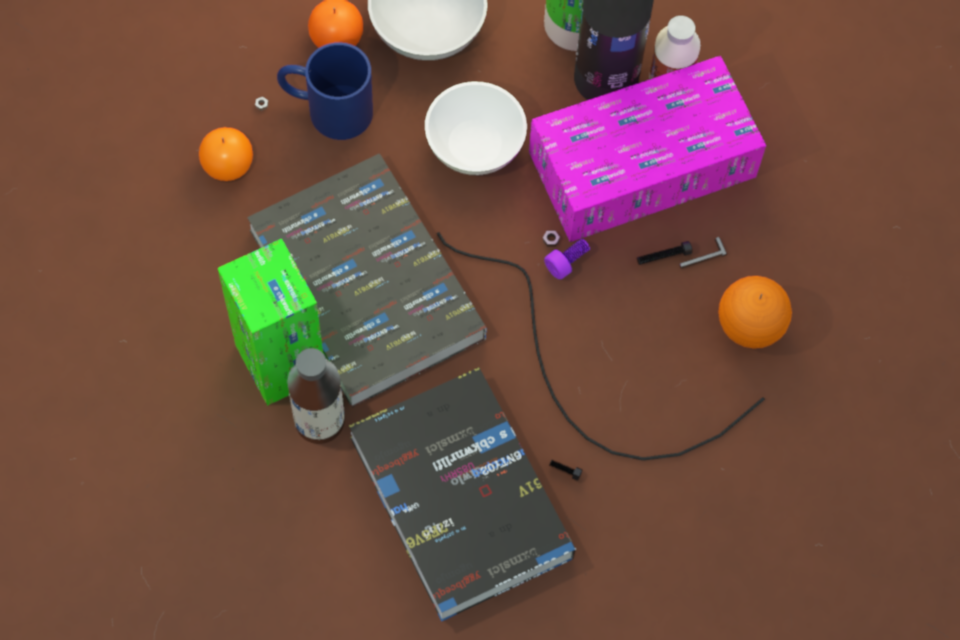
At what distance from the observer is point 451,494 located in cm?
209.6

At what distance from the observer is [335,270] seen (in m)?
2.20

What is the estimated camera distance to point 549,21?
233.3 centimetres

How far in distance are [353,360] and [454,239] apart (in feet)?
0.65

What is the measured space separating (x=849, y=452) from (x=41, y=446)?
0.87m

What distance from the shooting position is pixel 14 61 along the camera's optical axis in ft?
7.65

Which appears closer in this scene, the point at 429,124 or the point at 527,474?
the point at 527,474

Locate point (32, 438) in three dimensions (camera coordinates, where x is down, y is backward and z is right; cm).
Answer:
(12.7, -214.8, -47.9)

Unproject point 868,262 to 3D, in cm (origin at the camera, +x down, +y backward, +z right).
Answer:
(-6.4, -225.3, 43.6)

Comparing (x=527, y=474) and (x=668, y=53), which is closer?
(x=527, y=474)

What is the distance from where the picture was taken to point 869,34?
7.780ft

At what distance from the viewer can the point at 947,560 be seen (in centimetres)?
211.6

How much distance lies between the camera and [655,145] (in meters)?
2.22

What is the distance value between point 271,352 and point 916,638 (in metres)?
0.73

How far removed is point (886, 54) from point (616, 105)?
35.6 centimetres

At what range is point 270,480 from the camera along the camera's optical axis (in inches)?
84.07

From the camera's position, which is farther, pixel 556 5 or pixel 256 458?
pixel 556 5
